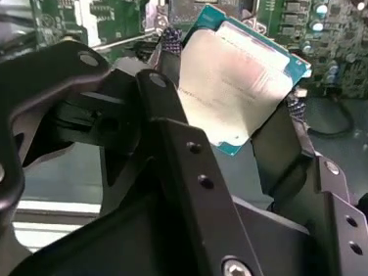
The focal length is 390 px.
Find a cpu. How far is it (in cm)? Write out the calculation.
Position in the image: (237, 80)
Edge pixels: (181, 55), (273, 111)
Span in the image = sqrt((273 - 181)^2 + (111 - 55)^2) = 108 px
True span: about 4.3 cm
Depth = focal length * true span / span in the image = 390 * 4.3 / 108 = 15.5 cm
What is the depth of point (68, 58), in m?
0.099
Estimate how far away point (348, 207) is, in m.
0.098
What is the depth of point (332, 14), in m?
0.314
